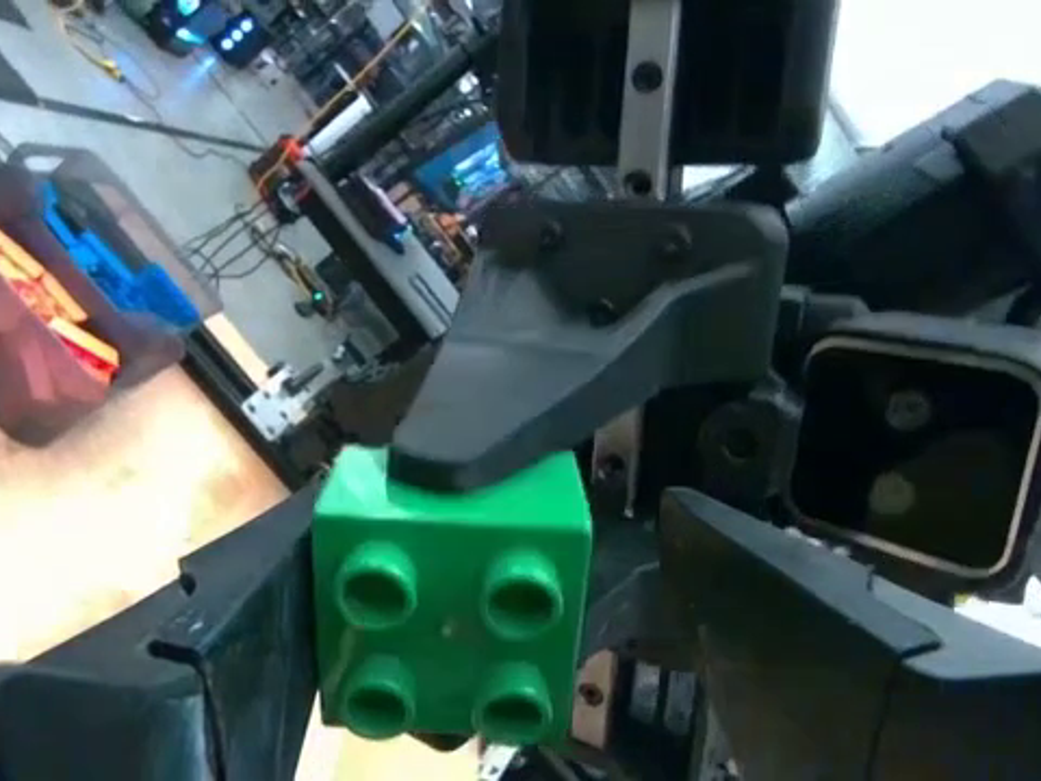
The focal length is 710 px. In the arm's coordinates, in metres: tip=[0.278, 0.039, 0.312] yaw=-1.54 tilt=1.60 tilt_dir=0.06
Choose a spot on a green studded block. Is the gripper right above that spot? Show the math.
Green studded block: at (450, 571)
Spot straight below the gripper: (504, 521)
Error right in the picture ≈ -0.011 m
Error up in the picture ≈ -0.026 m
Picture right, in the arm's axes = (cos(yaw), sin(yaw)) = (cos(-1.54), sin(-1.54)) = (0.031, -1.000)
Picture up, in the arm's axes = (-sin(yaw), cos(yaw)) = (1.000, 0.031)
Move = error right × picture right + error up × picture up = -0.011 × (0.031, -1.000) + (-0.026) × (1.000, 0.031) = (-0.026, 0.010) m
Target = tip + move = (0.278, 0.039) + (-0.026, 0.010) = (0.252, 0.049) m
Distance to move = √((-0.026)² + 0.010²) = 0.028 m
Lined up (within 0.02 m)? 0.028 ≥ 0.02, so no
